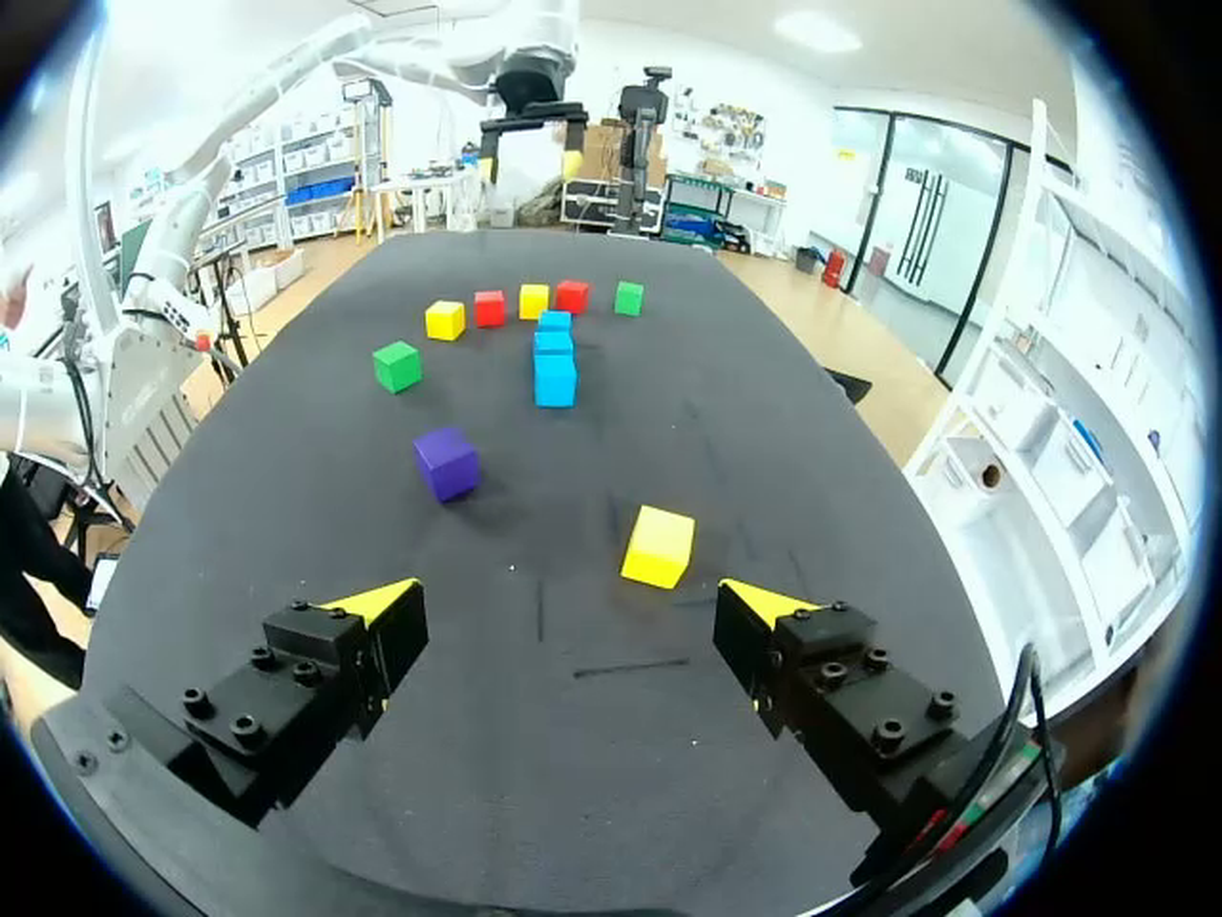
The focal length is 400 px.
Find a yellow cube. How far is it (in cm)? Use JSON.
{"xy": [655, 543], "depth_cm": 19.5}
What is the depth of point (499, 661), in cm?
16.9
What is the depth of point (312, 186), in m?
2.813
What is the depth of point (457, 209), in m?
2.577
